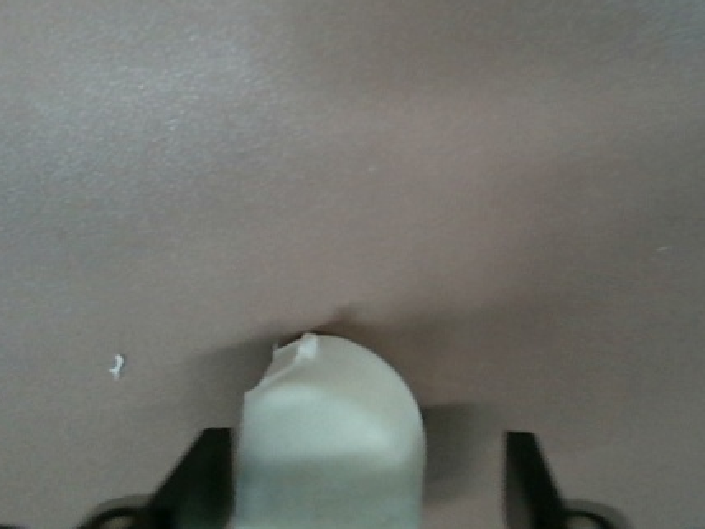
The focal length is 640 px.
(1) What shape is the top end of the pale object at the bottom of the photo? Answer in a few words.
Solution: Rounded, like a dome
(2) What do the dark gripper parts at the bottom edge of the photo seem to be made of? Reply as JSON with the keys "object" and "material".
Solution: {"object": "dark gripper parts", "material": "plastic or metal"}
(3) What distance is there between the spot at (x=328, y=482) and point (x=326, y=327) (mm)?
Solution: 41
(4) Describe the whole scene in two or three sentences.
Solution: A pale, whitish object with a rounded end and a ragged upper-left edge sits at the bottom of the view, between two dark gripper parts. Behind it is a plain, greyish-brown surface with soft shadows and a brighter sheen toward the upper left. A tiny white scrap lies on the surface to the left.
